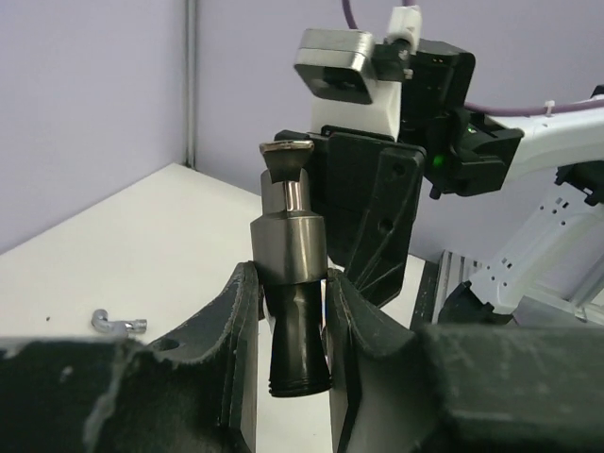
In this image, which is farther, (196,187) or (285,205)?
(196,187)

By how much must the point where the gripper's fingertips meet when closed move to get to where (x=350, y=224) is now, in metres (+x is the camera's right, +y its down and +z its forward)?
(0.035, -0.021, 0.101)

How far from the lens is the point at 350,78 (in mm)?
198

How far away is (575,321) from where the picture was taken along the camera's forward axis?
0.770 metres

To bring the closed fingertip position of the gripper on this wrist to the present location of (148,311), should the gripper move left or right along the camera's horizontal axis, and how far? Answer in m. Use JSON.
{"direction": "left", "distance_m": 0.248}

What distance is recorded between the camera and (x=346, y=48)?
7.58 inches

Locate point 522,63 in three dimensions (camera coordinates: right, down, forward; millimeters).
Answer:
(390, -293, 651)

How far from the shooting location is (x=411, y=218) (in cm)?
22.1

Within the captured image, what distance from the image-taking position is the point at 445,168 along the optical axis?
1.004 ft

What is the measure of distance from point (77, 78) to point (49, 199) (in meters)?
0.230

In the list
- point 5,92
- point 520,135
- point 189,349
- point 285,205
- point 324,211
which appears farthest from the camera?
point 5,92

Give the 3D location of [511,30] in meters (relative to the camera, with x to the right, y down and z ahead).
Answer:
(0.362, -0.343, 0.635)

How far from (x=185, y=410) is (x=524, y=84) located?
31.26 inches

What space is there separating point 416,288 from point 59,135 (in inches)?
29.40

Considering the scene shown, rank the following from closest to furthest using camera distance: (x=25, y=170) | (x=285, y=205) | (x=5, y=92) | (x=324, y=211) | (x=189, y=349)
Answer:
(x=189, y=349)
(x=285, y=205)
(x=324, y=211)
(x=5, y=92)
(x=25, y=170)

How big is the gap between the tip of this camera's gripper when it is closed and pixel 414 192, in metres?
0.101

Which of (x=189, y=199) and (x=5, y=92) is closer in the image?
(x=5, y=92)

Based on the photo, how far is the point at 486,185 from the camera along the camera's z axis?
1.043 ft

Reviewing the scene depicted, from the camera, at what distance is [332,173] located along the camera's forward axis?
240 mm

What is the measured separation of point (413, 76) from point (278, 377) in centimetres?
22.2

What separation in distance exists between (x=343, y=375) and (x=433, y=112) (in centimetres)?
24.0

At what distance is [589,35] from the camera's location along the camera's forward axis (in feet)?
1.968

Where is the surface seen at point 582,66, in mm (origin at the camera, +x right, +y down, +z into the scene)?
(475, -275, 622)

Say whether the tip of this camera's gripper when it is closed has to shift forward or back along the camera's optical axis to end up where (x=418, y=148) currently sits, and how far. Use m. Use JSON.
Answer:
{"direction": "forward", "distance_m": 0.060}

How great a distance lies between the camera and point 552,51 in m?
0.627

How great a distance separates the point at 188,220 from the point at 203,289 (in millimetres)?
211

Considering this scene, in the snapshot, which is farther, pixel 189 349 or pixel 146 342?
pixel 146 342
